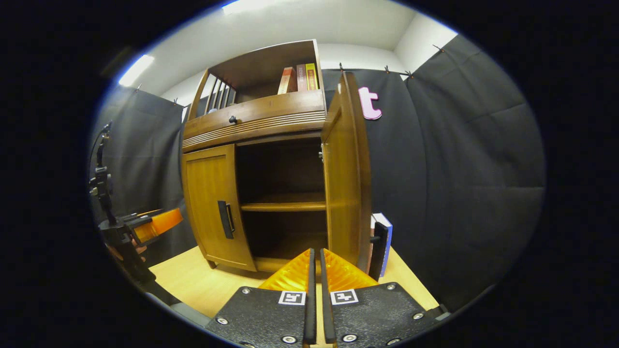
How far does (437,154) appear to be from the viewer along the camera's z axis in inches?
30.35

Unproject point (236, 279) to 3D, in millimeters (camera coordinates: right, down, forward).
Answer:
(-330, 511, 488)

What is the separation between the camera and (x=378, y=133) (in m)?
0.890

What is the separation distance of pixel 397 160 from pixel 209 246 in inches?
45.55

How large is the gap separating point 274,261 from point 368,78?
4.637 ft

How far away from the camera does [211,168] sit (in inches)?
18.01

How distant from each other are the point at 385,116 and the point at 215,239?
1.218m

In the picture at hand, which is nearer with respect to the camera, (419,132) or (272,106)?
(272,106)

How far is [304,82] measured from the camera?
0.552 metres

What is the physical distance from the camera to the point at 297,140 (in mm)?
475

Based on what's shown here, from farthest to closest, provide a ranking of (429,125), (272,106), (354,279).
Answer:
(429,125) > (272,106) > (354,279)

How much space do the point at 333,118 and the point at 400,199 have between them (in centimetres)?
91.4

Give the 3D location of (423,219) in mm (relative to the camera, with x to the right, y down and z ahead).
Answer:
(790, 334, 843)

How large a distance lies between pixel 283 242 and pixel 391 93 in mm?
1318

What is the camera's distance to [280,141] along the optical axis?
0.472m

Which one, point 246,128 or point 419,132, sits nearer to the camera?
point 246,128

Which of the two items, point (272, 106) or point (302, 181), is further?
point (302, 181)

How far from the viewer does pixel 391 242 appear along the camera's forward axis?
0.890m

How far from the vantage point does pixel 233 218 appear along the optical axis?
18.31 inches

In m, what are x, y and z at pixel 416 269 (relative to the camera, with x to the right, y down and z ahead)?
(0.857, 0.847, 0.824)

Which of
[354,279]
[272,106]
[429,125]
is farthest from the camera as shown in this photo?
[429,125]

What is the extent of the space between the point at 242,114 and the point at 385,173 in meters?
0.856

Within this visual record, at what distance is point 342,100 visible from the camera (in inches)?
5.59
